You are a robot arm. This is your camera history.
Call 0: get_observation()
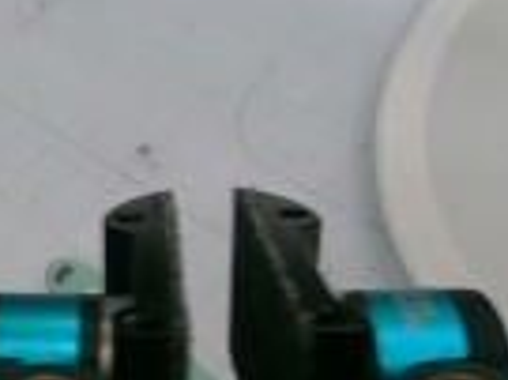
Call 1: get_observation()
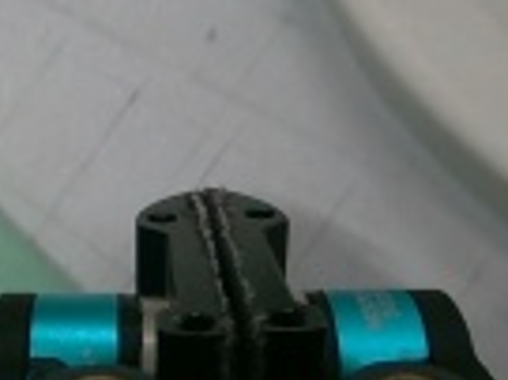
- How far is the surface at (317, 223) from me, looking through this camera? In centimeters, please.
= 11.2
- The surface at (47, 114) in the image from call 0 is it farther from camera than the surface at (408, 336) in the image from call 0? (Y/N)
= Y
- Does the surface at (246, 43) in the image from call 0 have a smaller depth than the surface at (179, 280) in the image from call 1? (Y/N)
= N
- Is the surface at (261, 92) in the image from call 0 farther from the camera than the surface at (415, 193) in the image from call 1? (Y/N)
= Y
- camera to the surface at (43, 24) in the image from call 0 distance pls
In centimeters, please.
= 34.4
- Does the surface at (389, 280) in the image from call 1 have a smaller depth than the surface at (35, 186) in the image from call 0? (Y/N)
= Y
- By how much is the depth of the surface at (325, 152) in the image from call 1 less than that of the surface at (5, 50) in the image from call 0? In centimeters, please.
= 22.8
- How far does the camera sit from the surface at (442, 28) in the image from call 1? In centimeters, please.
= 10.4
